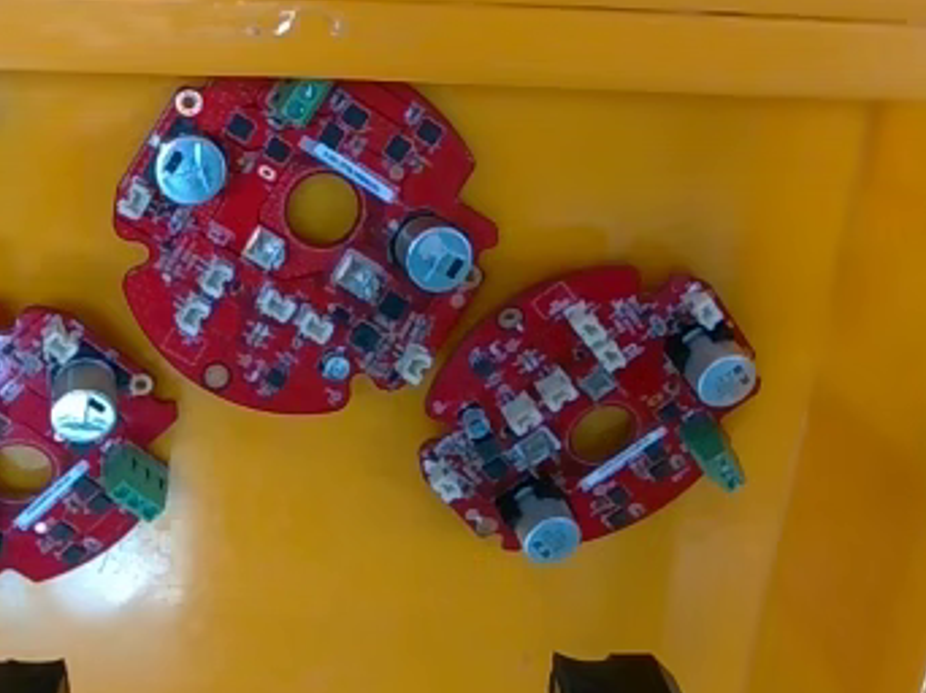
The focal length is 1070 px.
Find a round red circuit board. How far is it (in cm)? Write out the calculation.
Location: (228, 291)
Edge pixels: (147, 246), (491, 246)
Size in pixels = 491 - 147 = 344 px
True size ≈ 8.7 cm
Depth = focal length · true size / size in pixels = 1070 · 8.7 / 344 = 27.1 cm
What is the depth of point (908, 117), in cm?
26.2
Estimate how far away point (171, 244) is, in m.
0.26
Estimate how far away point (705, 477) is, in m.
0.31
